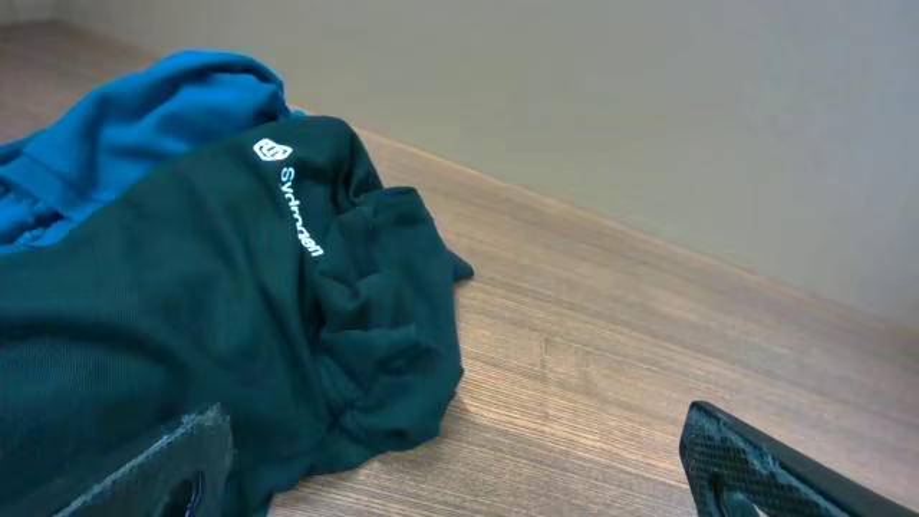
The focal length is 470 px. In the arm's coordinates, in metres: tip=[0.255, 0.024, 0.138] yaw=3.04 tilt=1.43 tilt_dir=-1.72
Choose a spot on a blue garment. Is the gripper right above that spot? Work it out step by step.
Blue garment: at (158, 99)
Going straight down, the gripper lands: below the picture
Error right in the picture ≈ -0.188 m
Error up in the picture ≈ 0.253 m
Picture right, in the arm's axes = (cos(yaw), sin(yaw)) = (cos(3.04), sin(3.04)) = (-0.995, 0.101)
Picture up, in the arm's axes = (-sin(yaw), cos(yaw)) = (-0.101, -0.995)
Move = error right × picture right + error up × picture up = -0.188 × (-0.995, 0.101) + 0.253 × (-0.101, -0.995) = (0.162, -0.271) m
Target = tip + move = (0.255, 0.024) + (0.162, -0.271) = (0.417, -0.247) m
Length of the move = √(0.162² + (-0.271)²) = 0.316 m
Lined up (within 0.02 m)? 0.316 ≥ 0.02, so no
